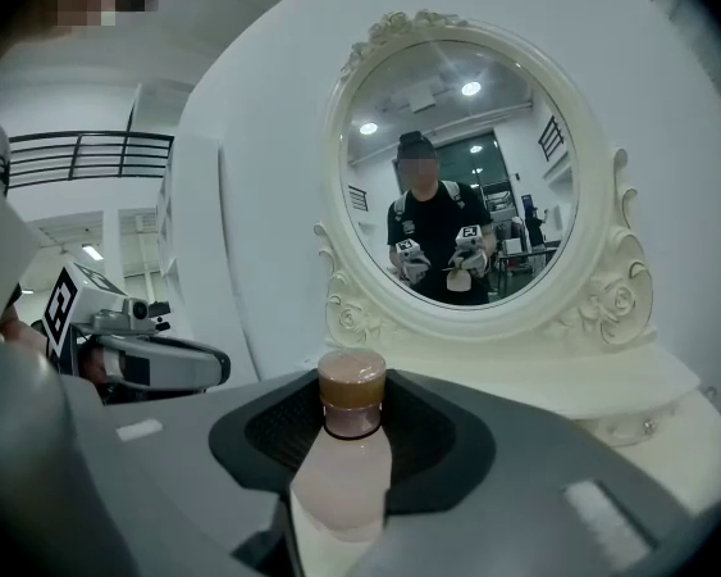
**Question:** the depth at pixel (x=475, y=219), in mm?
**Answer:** 298 millimetres.

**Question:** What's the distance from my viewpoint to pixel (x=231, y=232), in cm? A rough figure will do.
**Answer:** It's 79 centimetres away.

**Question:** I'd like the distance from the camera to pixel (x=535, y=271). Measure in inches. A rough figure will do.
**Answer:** 10 inches from the camera.

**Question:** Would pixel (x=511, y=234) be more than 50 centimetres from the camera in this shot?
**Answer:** No.

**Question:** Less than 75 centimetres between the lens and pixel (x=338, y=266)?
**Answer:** Yes.

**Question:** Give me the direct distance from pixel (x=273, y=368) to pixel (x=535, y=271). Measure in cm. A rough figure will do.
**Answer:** Somewhere around 97 centimetres.

